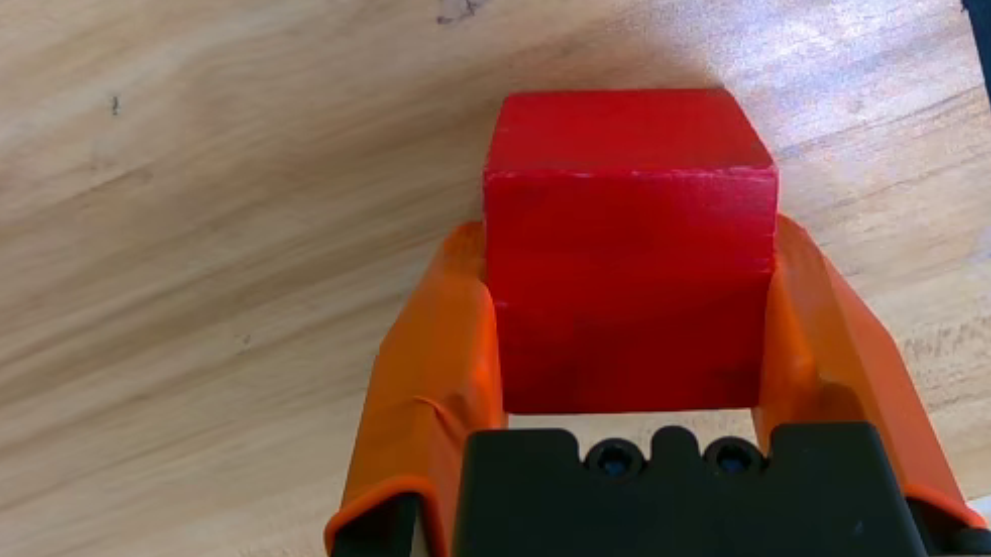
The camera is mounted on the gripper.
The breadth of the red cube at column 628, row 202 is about four centimetres.
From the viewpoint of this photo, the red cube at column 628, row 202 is eleven centimetres away.
